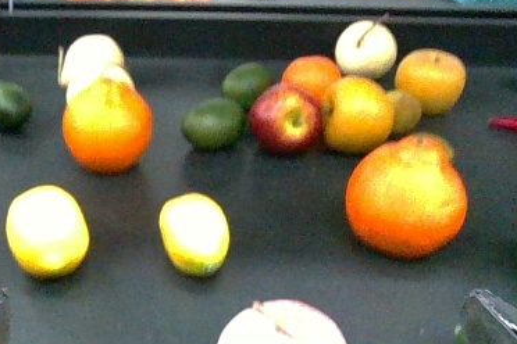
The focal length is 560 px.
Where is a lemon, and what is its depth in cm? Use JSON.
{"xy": [195, 235], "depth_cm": 45.6}
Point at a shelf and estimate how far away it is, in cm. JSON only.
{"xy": [102, 332], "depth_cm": 41.4}
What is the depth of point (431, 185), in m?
0.46
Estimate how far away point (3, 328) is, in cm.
9.8
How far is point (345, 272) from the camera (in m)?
0.47
